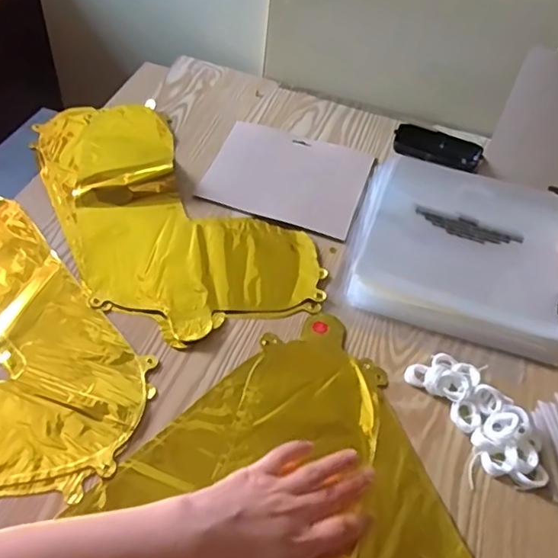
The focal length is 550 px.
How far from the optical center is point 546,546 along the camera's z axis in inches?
18.67

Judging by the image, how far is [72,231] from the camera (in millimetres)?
626

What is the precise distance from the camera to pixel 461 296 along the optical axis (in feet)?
2.02

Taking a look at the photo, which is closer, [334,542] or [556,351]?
[334,542]

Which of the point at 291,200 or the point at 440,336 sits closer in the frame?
the point at 440,336

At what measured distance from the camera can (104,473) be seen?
1.498 feet

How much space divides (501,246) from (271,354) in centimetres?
29.3

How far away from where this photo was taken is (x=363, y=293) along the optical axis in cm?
61.1

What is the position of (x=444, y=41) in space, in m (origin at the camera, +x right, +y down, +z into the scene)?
(0.221, -0.327, 0.791)

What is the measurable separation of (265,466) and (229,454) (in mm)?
52

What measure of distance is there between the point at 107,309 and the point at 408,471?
322 mm

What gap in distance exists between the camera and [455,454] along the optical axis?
1.679 ft

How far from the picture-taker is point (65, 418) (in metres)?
0.48

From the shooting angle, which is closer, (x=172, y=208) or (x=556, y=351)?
(x=556, y=351)

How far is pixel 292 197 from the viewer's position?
710 mm

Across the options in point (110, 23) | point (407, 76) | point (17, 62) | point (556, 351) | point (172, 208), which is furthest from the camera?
point (110, 23)

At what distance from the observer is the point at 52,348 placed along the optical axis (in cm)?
52.4

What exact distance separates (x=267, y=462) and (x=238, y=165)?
0.41 metres

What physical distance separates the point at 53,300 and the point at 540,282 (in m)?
0.51

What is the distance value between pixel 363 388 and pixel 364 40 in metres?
0.54

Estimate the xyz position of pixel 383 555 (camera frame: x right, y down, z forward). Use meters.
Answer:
(0.077, 0.214, 0.451)

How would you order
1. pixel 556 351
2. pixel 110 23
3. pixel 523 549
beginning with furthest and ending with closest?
pixel 110 23, pixel 556 351, pixel 523 549

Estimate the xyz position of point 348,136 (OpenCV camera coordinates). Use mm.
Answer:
(94, -204, 805)
